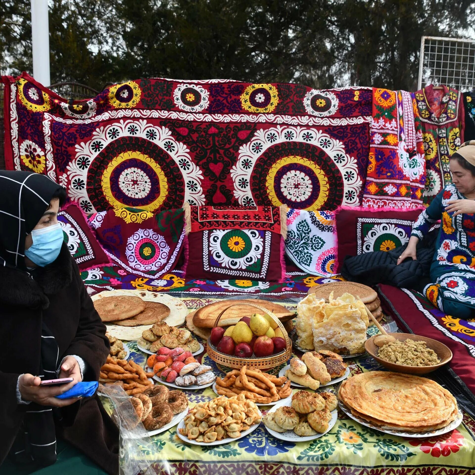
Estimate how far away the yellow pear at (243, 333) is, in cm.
223.0
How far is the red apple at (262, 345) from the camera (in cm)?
218.4
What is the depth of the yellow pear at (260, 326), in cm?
224.6
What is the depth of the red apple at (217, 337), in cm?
231.6
